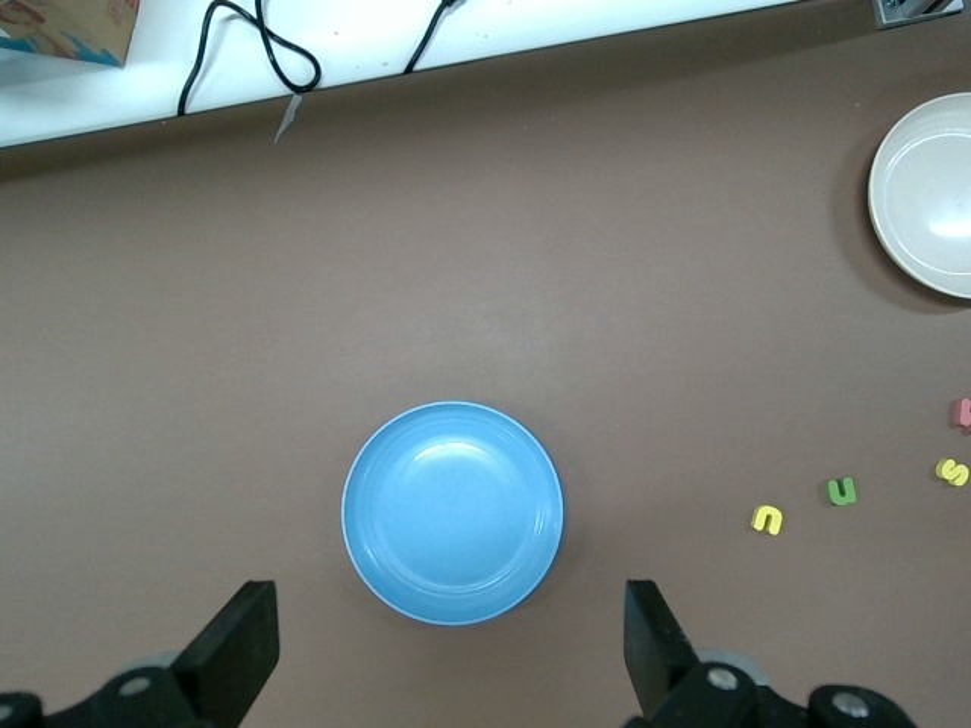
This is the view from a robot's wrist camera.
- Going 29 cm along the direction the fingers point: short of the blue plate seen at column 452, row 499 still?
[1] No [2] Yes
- [2]
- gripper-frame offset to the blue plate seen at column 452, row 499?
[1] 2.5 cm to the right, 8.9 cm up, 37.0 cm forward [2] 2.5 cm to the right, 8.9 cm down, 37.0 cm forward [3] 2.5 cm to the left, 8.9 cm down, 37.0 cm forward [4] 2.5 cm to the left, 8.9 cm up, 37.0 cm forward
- [3]
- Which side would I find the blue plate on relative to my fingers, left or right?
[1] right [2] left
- [2]
